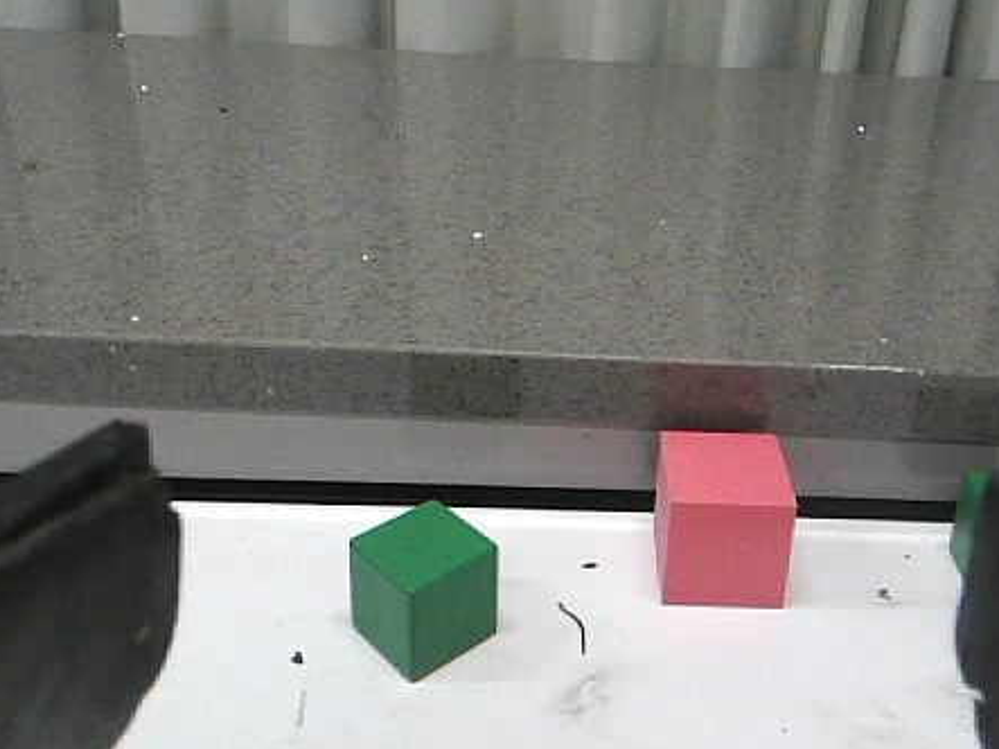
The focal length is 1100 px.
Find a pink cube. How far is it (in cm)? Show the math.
Pixel: (722, 483)
Endpoints: (722, 603), (728, 434)
Span in the image = √((728 - 722)² + (603 - 434)²) = 169 px
Real span ≈ 8.1 cm
Distance from the camera = focal length × real span / span in the image = 1100 × 8.1 / 169 = 52.7 cm
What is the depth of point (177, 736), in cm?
44.9
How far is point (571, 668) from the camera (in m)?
0.49
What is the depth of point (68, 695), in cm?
8.2
